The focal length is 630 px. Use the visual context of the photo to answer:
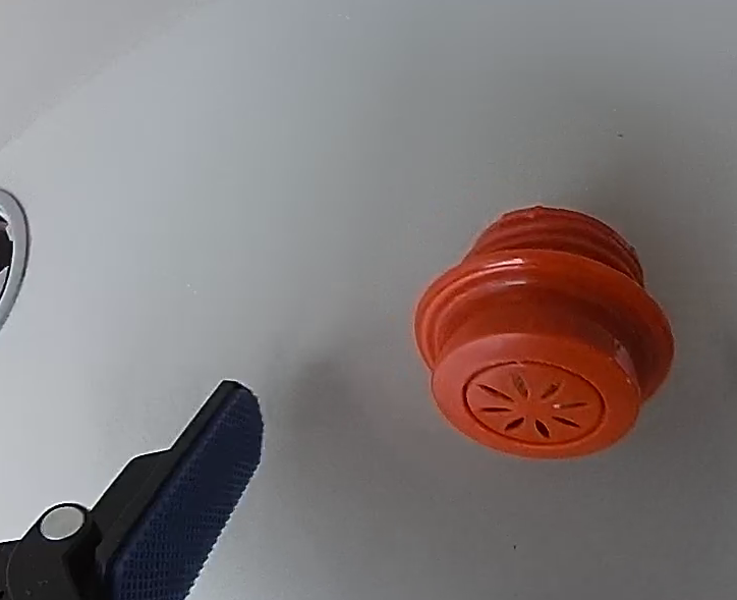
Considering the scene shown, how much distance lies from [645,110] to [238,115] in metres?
0.116

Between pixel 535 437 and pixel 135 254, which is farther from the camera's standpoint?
pixel 135 254

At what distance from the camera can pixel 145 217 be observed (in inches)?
6.34

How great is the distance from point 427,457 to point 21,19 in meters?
0.168

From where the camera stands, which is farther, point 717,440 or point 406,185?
point 406,185

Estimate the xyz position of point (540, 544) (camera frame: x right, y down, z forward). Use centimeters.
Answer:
(3.1, 4.8, 11.2)

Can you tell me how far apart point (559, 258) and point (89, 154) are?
14.7 centimetres

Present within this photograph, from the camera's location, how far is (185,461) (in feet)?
0.307

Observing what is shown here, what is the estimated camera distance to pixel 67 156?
177 millimetres

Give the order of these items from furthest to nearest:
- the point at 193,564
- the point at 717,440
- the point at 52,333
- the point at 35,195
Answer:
1. the point at 35,195
2. the point at 52,333
3. the point at 717,440
4. the point at 193,564

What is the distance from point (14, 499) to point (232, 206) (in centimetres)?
9.3

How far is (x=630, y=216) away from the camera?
0.142 m

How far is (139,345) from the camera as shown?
0.471 feet

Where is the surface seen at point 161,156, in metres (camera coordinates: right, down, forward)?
(-0.061, -0.039, 0.171)

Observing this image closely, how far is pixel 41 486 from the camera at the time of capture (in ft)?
0.428

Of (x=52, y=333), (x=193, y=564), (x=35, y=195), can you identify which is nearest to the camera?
(x=193, y=564)

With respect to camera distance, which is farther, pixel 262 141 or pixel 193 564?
pixel 262 141

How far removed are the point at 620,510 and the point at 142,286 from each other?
0.120 m

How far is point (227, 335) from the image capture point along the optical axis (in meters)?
0.142

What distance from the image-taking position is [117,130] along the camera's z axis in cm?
17.8

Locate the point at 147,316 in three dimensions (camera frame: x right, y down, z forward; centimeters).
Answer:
(-5.4, 0.5, 14.7)

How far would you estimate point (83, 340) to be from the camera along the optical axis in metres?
0.146

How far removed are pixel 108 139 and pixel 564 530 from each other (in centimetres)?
16.2
